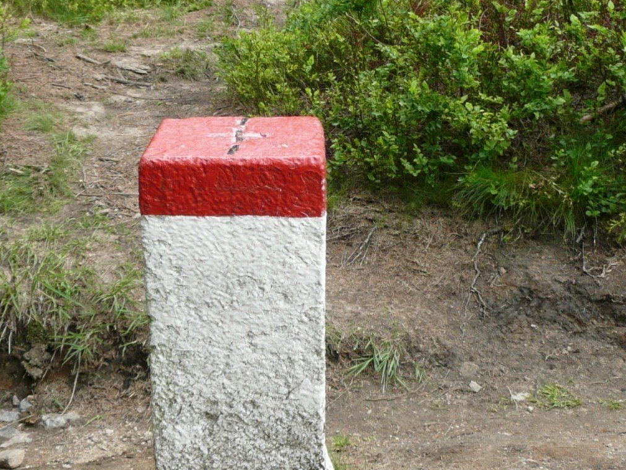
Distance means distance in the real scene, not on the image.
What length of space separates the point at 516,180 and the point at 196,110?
2179 mm

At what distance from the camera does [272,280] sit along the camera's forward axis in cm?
210

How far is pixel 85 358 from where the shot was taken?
381 cm

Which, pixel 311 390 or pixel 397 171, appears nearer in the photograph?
pixel 311 390

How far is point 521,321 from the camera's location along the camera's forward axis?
12.8 ft

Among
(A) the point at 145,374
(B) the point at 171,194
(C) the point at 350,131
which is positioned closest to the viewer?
(B) the point at 171,194

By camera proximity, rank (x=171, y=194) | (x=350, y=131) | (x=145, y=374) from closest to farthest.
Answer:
1. (x=171, y=194)
2. (x=145, y=374)
3. (x=350, y=131)

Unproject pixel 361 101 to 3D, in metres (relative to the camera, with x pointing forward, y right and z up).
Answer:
(4.45, 0.24, 0.67)

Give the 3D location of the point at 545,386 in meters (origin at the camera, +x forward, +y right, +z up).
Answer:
(3.65, 0.92, -0.59)

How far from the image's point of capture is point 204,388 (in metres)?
2.23

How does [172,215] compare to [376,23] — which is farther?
[376,23]

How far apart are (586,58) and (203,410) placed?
2566 millimetres

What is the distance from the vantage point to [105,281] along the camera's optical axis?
3955 mm

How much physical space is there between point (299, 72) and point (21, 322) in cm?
214

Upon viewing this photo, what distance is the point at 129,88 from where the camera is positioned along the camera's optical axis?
5807 millimetres

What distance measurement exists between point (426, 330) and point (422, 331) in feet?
0.06

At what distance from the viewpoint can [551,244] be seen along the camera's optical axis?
408cm

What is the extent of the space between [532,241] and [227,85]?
7.66 ft

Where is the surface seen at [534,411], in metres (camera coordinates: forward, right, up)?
(3.50, 0.84, -0.66)

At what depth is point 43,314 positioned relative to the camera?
3.82 meters

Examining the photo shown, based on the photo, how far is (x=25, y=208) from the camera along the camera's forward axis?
4346 millimetres

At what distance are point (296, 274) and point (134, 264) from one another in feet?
6.94

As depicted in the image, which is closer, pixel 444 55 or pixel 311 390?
pixel 311 390
